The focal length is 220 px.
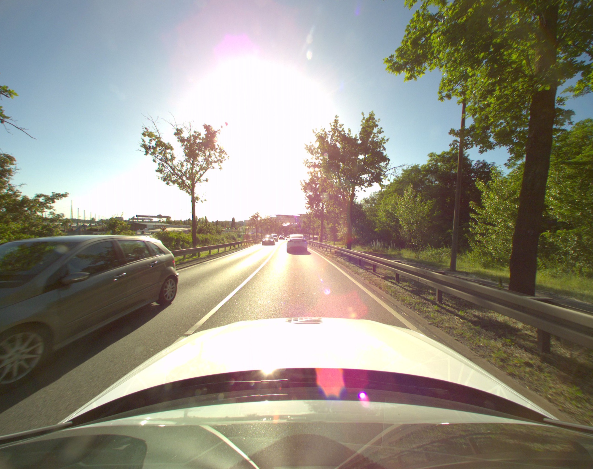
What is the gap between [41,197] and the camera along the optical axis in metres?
10.6

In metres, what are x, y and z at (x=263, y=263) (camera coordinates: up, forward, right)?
(-1.62, 11.92, -1.97)

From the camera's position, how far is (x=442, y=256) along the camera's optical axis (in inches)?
513

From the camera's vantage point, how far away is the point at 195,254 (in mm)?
14316

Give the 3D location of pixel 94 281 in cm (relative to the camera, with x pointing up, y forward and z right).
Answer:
(-72, 334, -311)

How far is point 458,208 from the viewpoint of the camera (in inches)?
372

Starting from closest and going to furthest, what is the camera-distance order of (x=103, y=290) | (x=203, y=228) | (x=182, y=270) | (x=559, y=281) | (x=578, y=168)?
1. (x=103, y=290)
2. (x=182, y=270)
3. (x=559, y=281)
4. (x=578, y=168)
5. (x=203, y=228)

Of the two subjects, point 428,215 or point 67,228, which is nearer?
point 67,228

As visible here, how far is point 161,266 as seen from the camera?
15.8 ft

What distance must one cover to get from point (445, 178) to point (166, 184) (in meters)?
28.3

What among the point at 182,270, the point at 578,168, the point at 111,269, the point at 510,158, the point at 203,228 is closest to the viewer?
the point at 111,269

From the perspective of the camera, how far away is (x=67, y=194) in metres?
11.5

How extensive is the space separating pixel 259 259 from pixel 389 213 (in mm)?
16023

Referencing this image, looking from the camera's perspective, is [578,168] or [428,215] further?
[428,215]

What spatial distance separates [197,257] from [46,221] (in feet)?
22.5

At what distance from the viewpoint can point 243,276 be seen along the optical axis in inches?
325

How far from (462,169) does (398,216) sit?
1511 centimetres

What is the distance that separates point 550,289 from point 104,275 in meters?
10.1

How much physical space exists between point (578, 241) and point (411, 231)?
12.1m

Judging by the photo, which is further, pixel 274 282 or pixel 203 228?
pixel 203 228

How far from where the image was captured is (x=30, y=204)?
31.7 feet

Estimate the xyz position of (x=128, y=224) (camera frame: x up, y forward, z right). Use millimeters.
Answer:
(832, 20365, -15765)

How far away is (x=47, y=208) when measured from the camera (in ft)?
36.1
